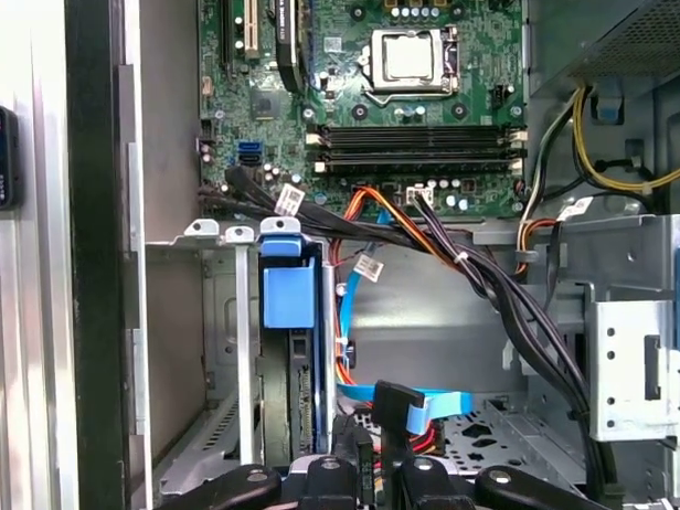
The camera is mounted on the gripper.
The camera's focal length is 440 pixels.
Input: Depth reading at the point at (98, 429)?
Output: 17.2 cm.
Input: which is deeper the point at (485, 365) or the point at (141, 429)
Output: The point at (485, 365).
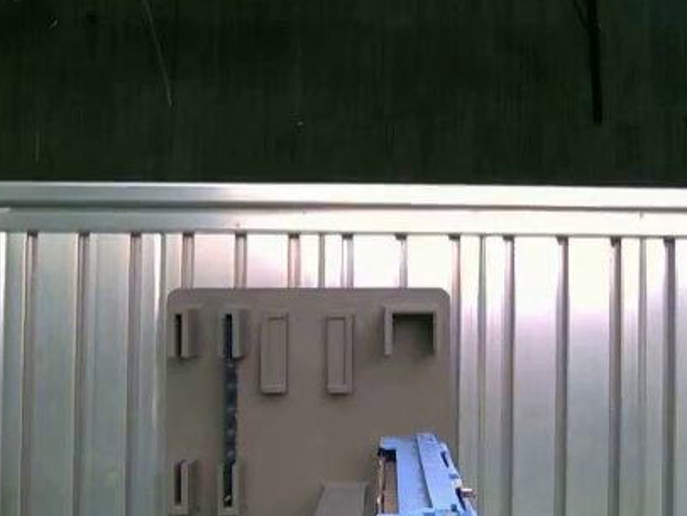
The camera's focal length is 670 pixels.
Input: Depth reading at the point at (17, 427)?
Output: 50.0 cm.
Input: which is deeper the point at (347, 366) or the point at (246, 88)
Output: The point at (246, 88).
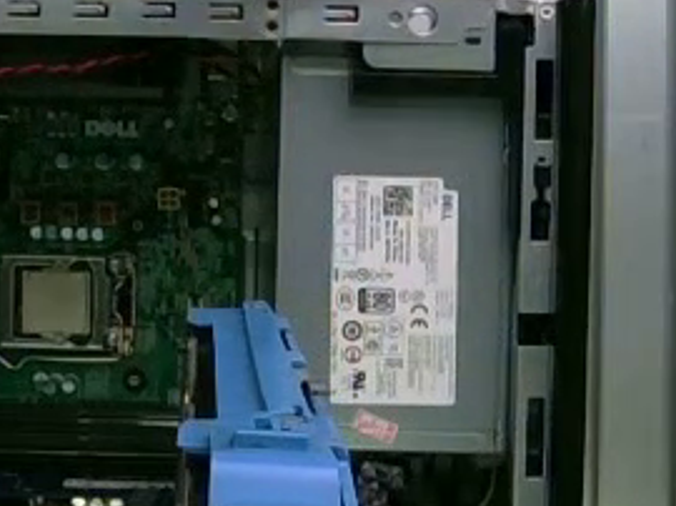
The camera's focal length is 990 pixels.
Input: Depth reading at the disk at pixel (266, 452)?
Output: 14.8 cm.
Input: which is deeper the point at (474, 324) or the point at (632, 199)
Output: The point at (632, 199).
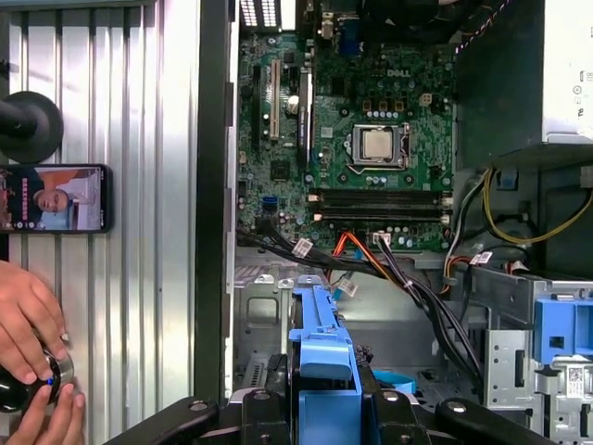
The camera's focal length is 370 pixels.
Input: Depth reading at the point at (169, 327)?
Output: 43.1 cm.
